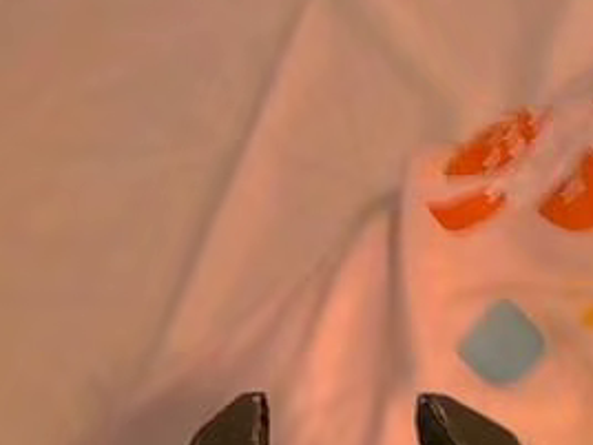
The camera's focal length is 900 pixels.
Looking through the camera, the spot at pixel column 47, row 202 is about 53.0 cm away.
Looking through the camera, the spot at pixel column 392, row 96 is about 51.2 cm away.
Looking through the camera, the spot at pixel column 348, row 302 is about 30.9 cm away.
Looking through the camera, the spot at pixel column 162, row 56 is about 57.8 cm away.
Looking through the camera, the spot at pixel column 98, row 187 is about 52.8 cm away.
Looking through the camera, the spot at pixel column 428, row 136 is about 48.7 cm away.
